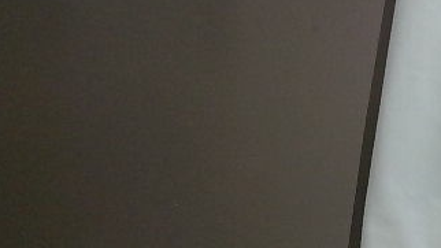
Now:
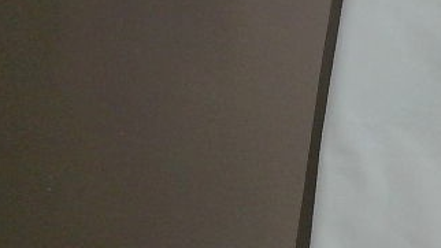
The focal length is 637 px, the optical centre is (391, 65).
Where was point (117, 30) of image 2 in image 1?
[173, 106]
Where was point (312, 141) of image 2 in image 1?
[356, 211]
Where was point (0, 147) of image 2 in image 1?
[64, 219]
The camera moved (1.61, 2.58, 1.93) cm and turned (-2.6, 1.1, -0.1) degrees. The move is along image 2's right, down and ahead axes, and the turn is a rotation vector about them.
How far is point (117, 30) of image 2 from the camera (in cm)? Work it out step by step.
Match in image 1: (173, 106)
Lens distortion: small
Corrected for the turn = (173, 106) rotated by (2.6, -1.1, 0.1) degrees = (160, 77)
Parallax in y = 77 - 30 = 47 px
Pixels from centre = 77 - 65 = 12 px
Depth = (focal length · move down - pixels from centre · move ahead) / parallax = (637 · 2.58 - 12 · 1.93) / 47 = (1643.46 - 23.16) / 47 = 1620.3 / 47 = 34.5 cm
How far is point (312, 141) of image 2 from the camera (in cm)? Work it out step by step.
Match in image 1: (356, 211)
Lens distortion: small
Corrected for the turn = (356, 211) rotated by (2.6, -1.1, 0.1) degrees = (344, 181)
Parallax in y = 181 - 141 = 40 px
Pixels from centre = 181 - 65 = 116 px
Depth = (focal length · move down - pixels from centre · move ahead) / parallax = (637 · 2.58 - 116 · 1.93) / 40 = (1643.46 - 223.88) / 40 = 1419.58 / 40 = 35.5 cm
